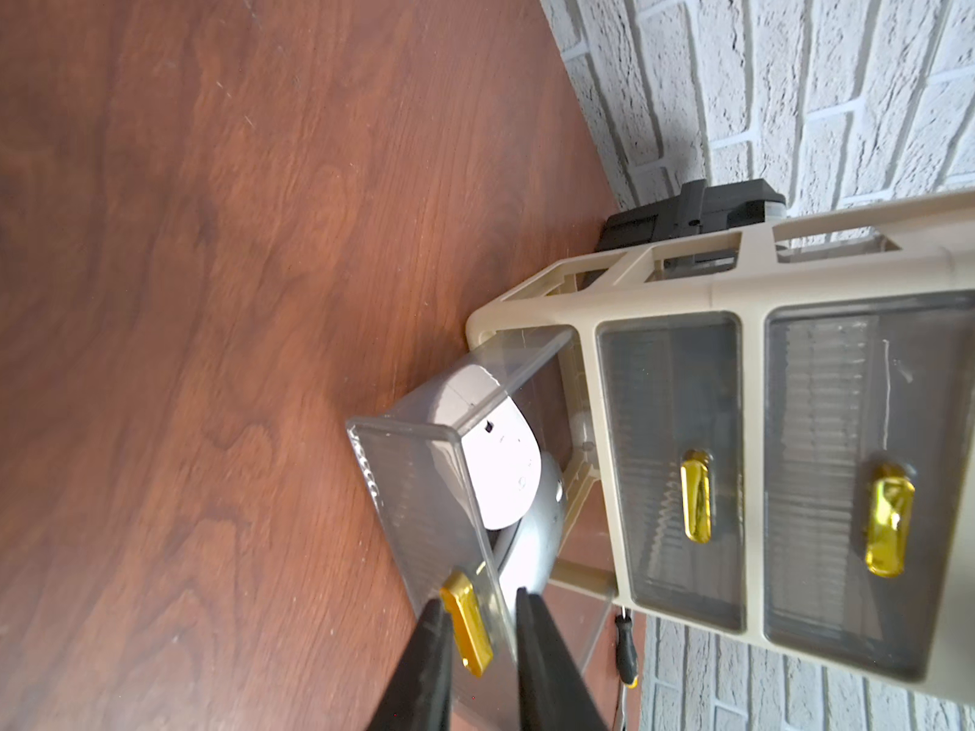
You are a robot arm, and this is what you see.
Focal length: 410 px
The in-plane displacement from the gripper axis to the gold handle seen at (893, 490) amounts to 172mm right and 31mm down.
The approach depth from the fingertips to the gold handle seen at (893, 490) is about 72mm.
